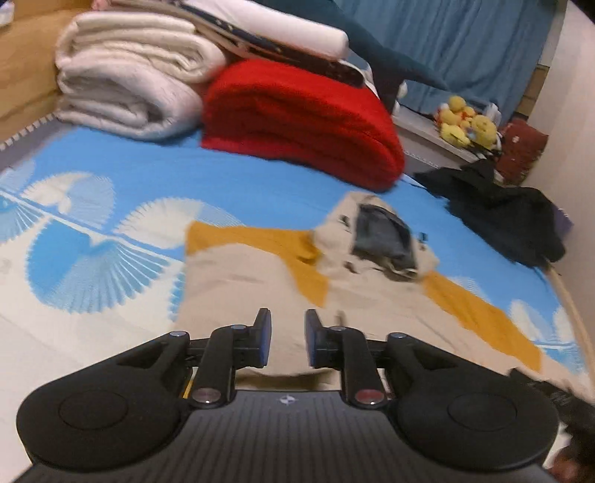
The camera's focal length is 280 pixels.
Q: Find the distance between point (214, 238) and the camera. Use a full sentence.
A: Relative to the camera, point (214, 238) sits at a depth of 432 mm.
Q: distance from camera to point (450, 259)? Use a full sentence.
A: The camera is separated from point (450, 259) by 633 mm.
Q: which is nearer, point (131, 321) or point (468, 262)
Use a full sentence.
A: Out of point (131, 321) and point (468, 262), closest to the camera is point (131, 321).
